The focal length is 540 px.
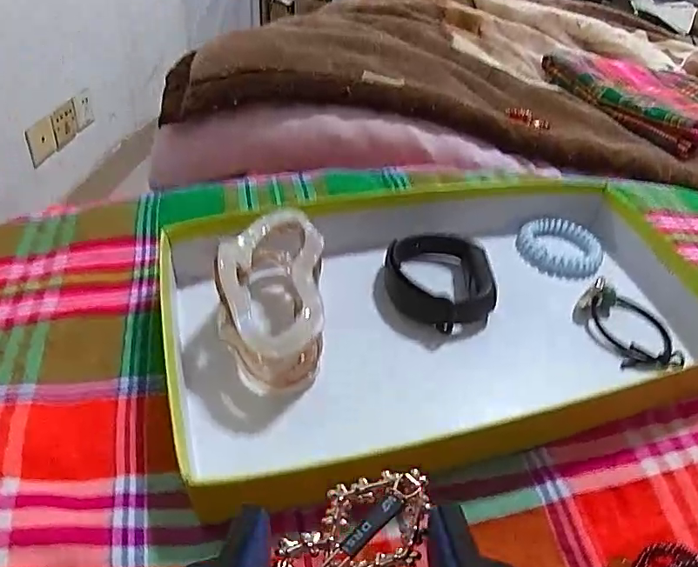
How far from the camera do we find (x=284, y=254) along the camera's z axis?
24.8cm

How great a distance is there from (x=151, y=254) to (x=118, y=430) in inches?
4.81

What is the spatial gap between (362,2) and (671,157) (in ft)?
1.721

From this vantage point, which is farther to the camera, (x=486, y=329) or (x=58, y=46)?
(x=58, y=46)

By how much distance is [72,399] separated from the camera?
215 mm

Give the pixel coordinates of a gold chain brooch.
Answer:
(353,557)

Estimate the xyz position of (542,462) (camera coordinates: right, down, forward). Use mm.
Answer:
(81, 72, 203)

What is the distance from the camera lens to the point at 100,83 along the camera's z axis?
1197 millimetres

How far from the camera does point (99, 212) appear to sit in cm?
32.7

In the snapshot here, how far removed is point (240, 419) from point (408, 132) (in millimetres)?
347

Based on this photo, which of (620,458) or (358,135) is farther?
(358,135)

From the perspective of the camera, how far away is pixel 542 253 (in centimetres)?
30.0

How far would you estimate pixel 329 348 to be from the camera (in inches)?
9.64

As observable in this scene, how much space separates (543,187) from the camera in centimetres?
31.9

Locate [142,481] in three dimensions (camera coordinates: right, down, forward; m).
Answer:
(-0.082, 0.075, 0.188)

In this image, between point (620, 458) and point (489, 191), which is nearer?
point (620, 458)

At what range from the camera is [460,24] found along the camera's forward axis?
2.612ft

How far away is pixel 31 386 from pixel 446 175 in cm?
29.3
